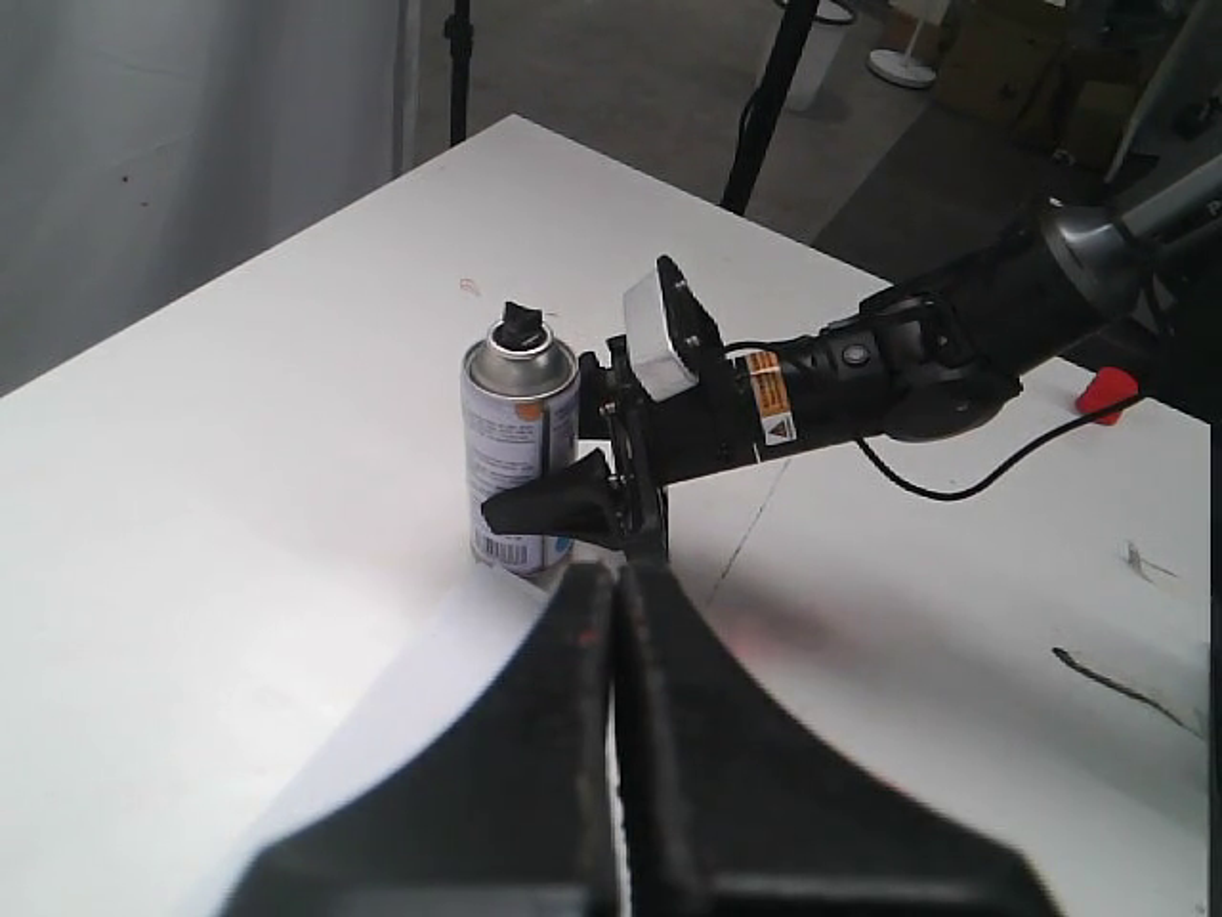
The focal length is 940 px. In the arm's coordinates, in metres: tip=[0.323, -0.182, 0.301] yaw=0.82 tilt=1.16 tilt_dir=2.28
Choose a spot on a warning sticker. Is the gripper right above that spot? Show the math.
Warning sticker: at (768, 390)
Spot straight below the gripper: below the picture
Gap right in the picture ≈ 0.112 m
Gap up in the picture ≈ 0.243 m
Picture right, in the arm's axes = (cos(yaw), sin(yaw)) = (cos(0.82), sin(0.82)) = (0.682, 0.731)
Picture up, in the arm's axes = (-sin(yaw), cos(yaw)) = (-0.731, 0.682)
Move = gap right * picture right + gap up * picture up = 0.112 * (0.682, 0.731) + 0.243 * (-0.731, 0.682) = (-0.101, 0.248) m
Goal = tip + move = (0.323, -0.182) + (-0.101, 0.248) = (0.222, 0.066) m
Distance to move = sqrt((-0.101)^2 + 0.248^2) = 0.268 m
Lined up (within 0.02 m)? 0.268 >= 0.02, so no
